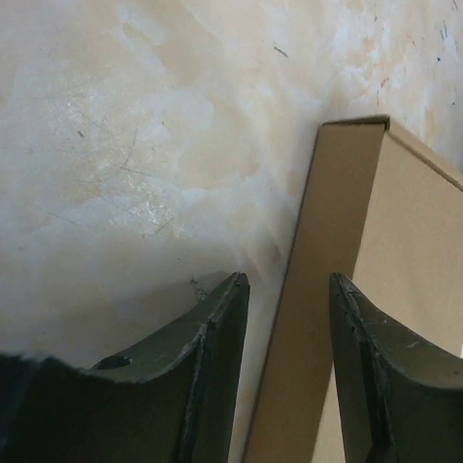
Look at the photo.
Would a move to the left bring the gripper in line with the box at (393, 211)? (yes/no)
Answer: No
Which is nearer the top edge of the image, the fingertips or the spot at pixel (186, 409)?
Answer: The fingertips
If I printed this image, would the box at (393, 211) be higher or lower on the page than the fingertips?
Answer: Higher
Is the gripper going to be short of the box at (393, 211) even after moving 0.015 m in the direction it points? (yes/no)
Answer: Yes
